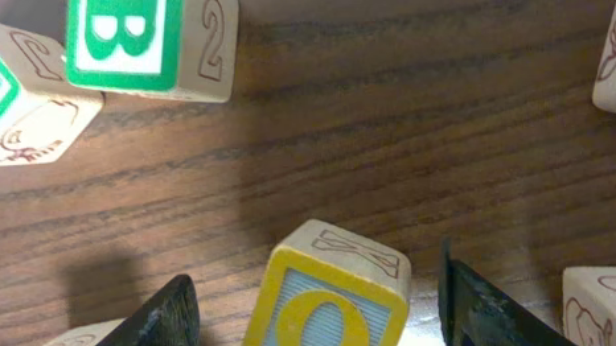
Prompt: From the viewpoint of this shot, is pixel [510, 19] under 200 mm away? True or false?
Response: true

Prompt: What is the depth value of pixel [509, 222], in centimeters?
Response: 10.7

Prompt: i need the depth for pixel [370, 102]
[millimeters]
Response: 113

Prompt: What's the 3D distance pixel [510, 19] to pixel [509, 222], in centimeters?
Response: 5.1

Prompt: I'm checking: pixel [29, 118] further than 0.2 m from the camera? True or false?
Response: false

